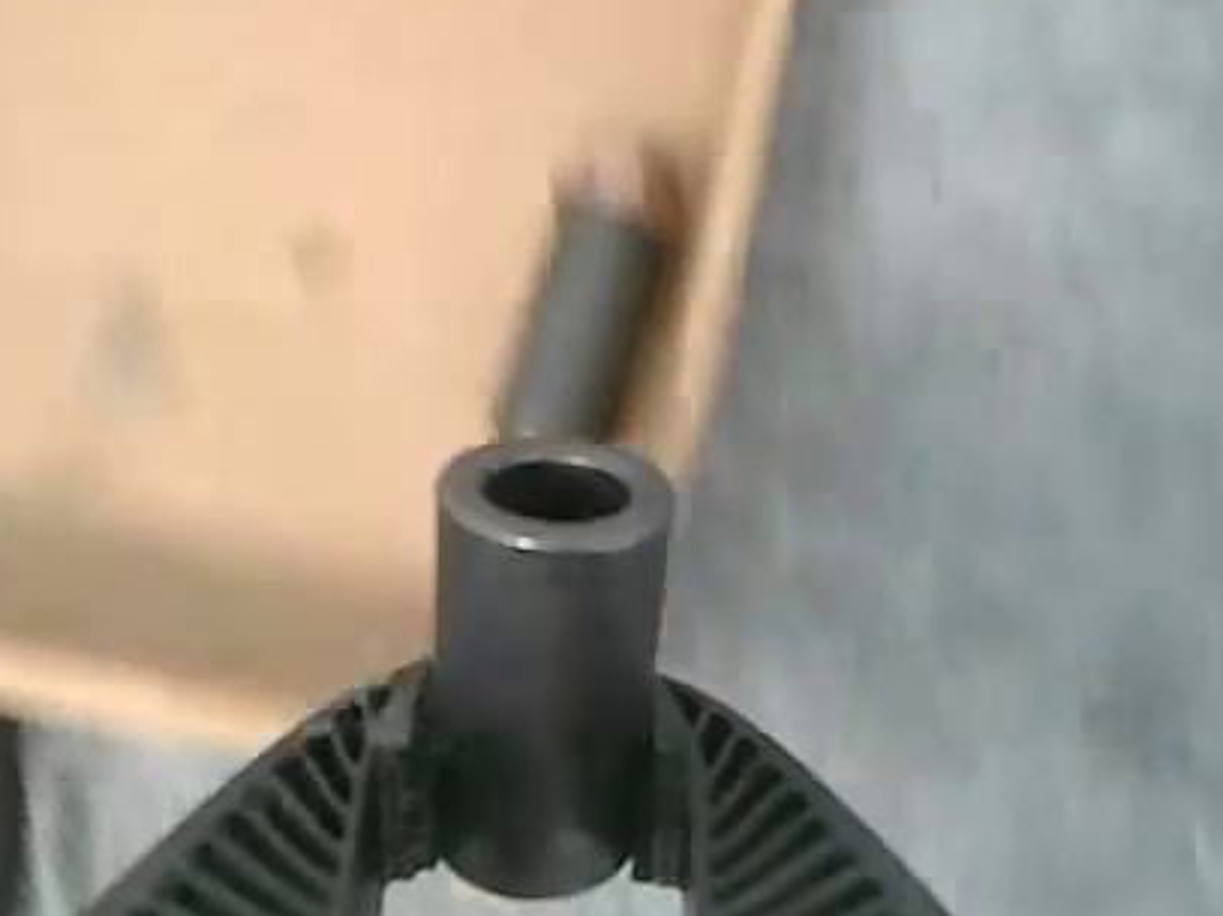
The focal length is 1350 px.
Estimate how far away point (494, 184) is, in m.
0.226
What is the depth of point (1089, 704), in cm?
19.7
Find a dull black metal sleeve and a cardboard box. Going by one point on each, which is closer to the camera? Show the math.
Dull black metal sleeve: at (551, 554), depth: about 10.2 cm
Cardboard box: at (91, 184), depth: about 22.9 cm
Depths: 10.2 < 22.9
Closer: dull black metal sleeve
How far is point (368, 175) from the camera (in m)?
0.227
